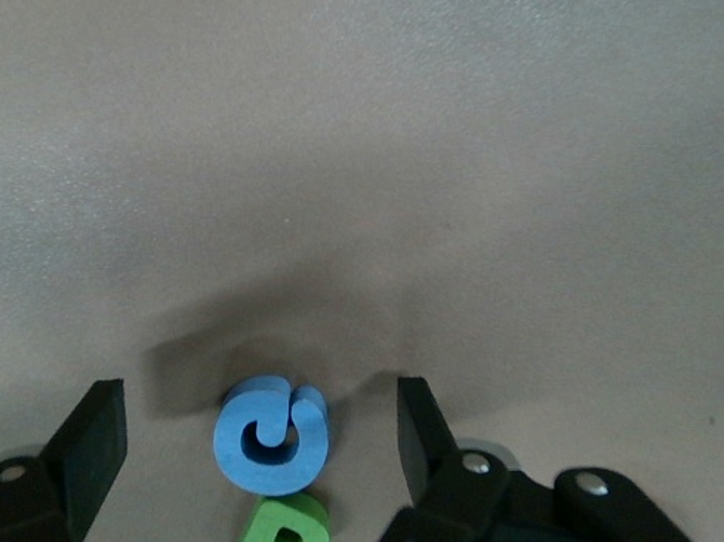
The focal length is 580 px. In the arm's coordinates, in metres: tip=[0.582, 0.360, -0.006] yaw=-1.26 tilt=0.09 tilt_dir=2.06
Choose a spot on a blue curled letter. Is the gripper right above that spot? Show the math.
Blue curled letter: pixel (270, 436)
Where the gripper would land: (260, 397)
Gap right in the image ≈ 0.005 m
Gap up in the image ≈ -0.005 m
Image right, in the arm's axes = (cos(yaw), sin(yaw)) = (cos(-1.26), sin(-1.26)) = (0.306, -0.952)
Image up, in the arm's axes = (-sin(yaw), cos(yaw)) = (0.952, 0.306)
Move = gap right * image right + gap up * image up = 0.005 * (0.306, -0.952) + (-0.005) * (0.952, 0.306) = (-0.003, -0.006) m
New position = tip + move = (0.582, 0.360) + (-0.003, -0.006) = (0.579, 0.354) m
Distance to move = sqrt((-0.003)^2 + (-0.006)^2) = 0.007 m
Lined up (within 0.02 m)? 0.007 < 0.02, so yes
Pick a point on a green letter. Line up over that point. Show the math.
Green letter: pixel (293, 520)
Where the gripper would land: (260, 397)
Gap right in the image ≈ 0.010 m
Gap up in the image ≈ -0.031 m
Image right, in the arm's axes = (cos(yaw), sin(yaw)) = (cos(-1.26), sin(-1.26)) = (0.306, -0.952)
Image up, in the arm's axes = (-sin(yaw), cos(yaw)) = (0.952, 0.306)
Move = gap right * image right + gap up * image up = 0.010 * (0.306, -0.952) + (-0.031) * (0.952, 0.306) = (-0.026, -0.019) m
New position = tip + move = (0.582, 0.360) + (-0.026, -0.019) = (0.556, 0.341) m
Distance to move = sqrt((-0.026)^2 + (-0.019)^2) = 0.032 m
Lined up already (within 0.02 m)? 0.032 >= 0.02, so no
